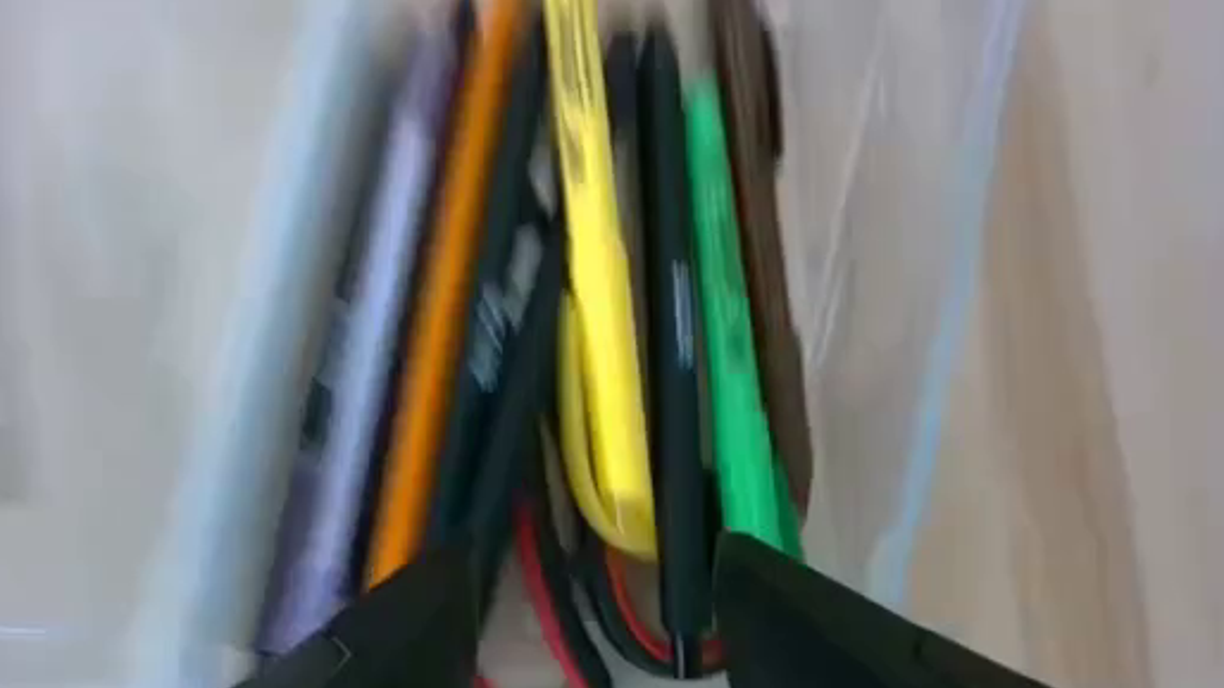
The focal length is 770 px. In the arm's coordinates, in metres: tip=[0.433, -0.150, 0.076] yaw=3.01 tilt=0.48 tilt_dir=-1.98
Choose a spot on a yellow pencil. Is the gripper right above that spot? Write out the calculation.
Yellow pencil: at (591, 277)
Going straight down, the gripper lands at: (544, 548)
Error right in the image: about 0.007 m
Error up in the image: about 0.052 m
Image right, in the arm's axes = (cos(yaw), sin(yaw)) = (cos(3.01), sin(3.01)) = (-0.991, 0.131)
Image up, in the arm's axes = (-sin(yaw), cos(yaw)) = (-0.131, -0.991)
Move = error right * image right + error up * image up = 0.007 * (-0.991, 0.131) + 0.052 * (-0.131, -0.991) = (-0.014, -0.051) m
Target = tip + move = (0.433, -0.150) + (-0.014, -0.051) = (0.419, -0.201) m
Length of the move = sqrt((-0.014)^2 + (-0.051)^2) = 0.053 m
Lined up (within 0.02 m)? 0.053 >= 0.02, so no
